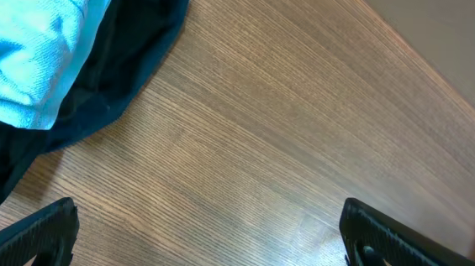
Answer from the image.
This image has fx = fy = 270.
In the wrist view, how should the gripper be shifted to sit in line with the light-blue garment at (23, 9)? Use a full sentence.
Along its own axes, the gripper should go toward the light-blue garment by 74 mm to the left and 63 mm up.

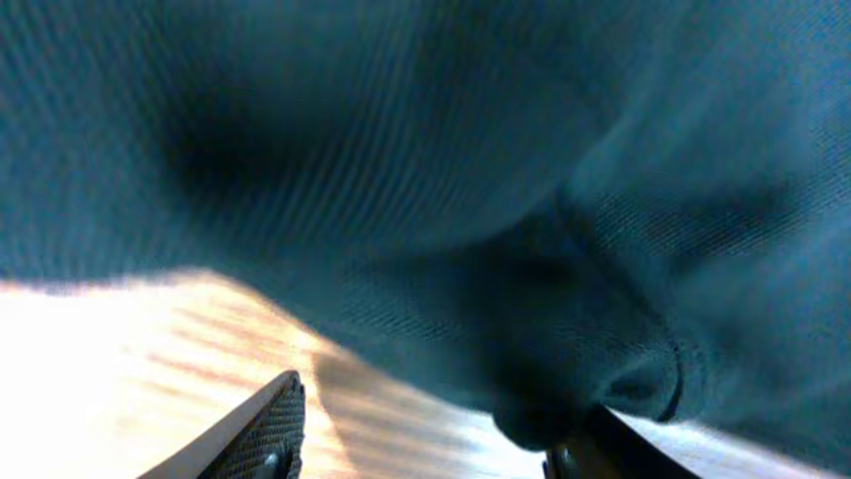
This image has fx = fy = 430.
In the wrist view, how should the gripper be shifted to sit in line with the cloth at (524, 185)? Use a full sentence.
Along its own axes, the gripper should go toward the cloth by 22 mm to the right and 42 mm up.

